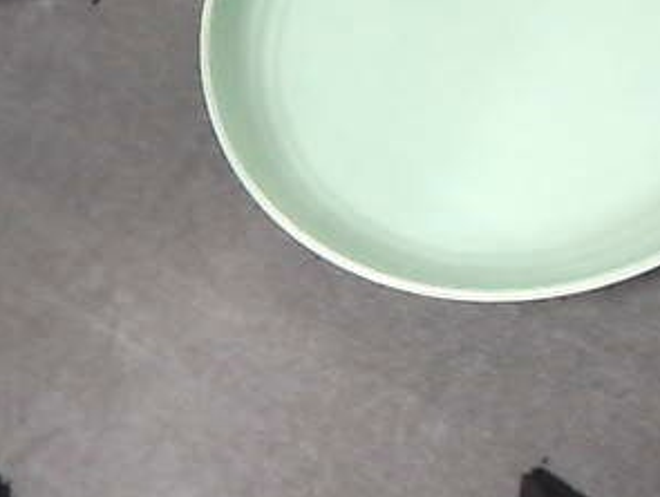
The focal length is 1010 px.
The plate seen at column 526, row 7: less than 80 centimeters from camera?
Yes.
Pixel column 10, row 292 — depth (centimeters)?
35.8 centimeters.
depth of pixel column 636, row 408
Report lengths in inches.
11.9 inches.
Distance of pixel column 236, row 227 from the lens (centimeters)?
34.8 centimeters.
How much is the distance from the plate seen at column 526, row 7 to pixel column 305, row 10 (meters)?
0.077 meters.
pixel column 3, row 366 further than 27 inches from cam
No.
